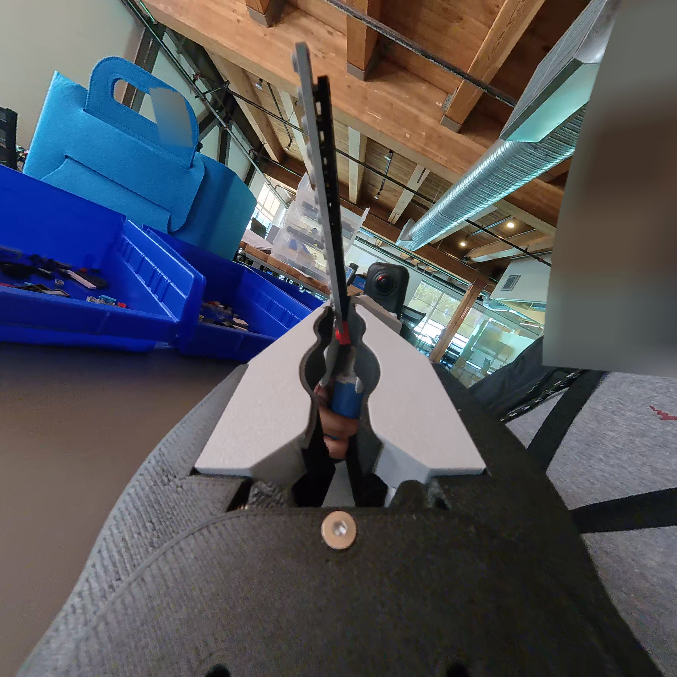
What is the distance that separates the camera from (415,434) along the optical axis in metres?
0.071

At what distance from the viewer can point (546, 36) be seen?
221.3 cm

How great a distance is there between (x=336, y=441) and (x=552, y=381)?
0.213 meters

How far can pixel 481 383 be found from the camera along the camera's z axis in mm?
398

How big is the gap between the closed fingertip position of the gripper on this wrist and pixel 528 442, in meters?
0.206

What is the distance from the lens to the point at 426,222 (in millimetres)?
4640

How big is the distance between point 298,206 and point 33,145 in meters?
1.318

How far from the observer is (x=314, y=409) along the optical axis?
78 mm

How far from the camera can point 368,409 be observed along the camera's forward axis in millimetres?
78

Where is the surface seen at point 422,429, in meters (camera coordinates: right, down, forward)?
(0.021, 0.023, 0.073)

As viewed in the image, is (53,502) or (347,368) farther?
(347,368)

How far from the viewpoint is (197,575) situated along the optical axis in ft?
0.148

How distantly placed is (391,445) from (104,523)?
6.86 inches

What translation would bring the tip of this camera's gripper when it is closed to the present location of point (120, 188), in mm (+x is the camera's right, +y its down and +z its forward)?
(-391, -254, 357)

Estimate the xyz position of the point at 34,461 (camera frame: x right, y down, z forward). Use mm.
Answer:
(-174, 70, 162)

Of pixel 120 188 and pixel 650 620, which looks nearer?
pixel 650 620

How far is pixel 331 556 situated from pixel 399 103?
429.2 centimetres

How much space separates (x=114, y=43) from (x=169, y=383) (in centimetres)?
550.7

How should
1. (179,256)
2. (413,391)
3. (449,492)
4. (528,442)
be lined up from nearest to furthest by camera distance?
1. (449,492)
2. (413,391)
3. (528,442)
4. (179,256)

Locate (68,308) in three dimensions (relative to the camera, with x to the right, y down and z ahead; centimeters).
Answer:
(-22.2, -2.5, 23.4)

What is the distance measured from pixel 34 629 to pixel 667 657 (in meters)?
0.248

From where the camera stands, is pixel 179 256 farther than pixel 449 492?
Yes

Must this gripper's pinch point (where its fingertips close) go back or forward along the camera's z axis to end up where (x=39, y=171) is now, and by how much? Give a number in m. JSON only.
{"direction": "forward", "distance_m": 0.345}

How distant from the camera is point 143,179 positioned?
1.668 feet

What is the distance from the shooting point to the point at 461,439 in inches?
2.76

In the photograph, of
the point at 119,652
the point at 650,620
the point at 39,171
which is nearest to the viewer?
the point at 119,652

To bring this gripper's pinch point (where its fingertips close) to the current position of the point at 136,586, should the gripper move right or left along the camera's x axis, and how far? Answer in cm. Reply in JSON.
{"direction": "left", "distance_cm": 3.2}
